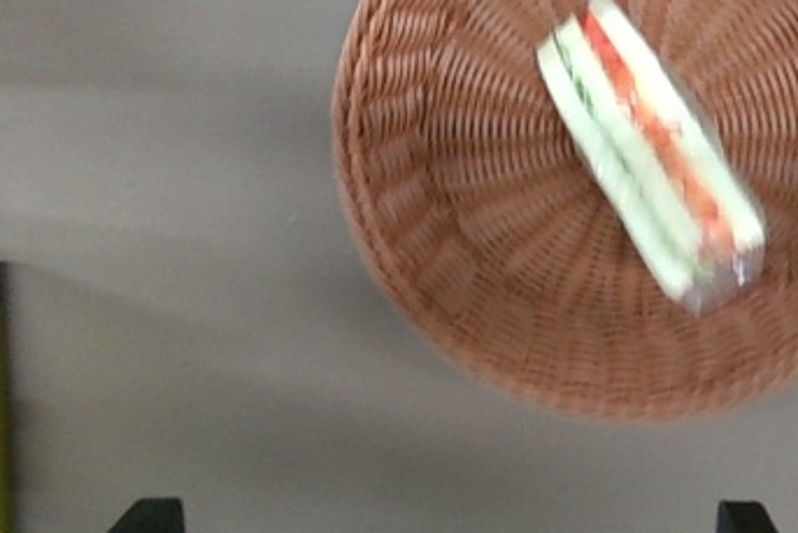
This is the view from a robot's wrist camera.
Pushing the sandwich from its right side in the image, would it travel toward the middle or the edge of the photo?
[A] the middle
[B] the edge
A
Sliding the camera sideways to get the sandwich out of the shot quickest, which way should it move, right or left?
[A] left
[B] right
A
